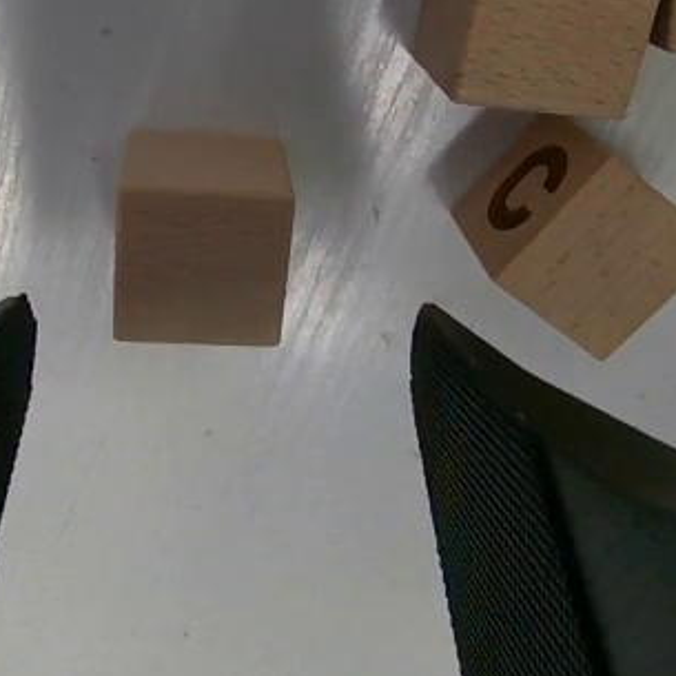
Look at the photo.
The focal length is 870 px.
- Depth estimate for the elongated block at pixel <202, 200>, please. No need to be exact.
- 6 in
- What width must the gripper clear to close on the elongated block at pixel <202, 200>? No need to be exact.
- 1 in
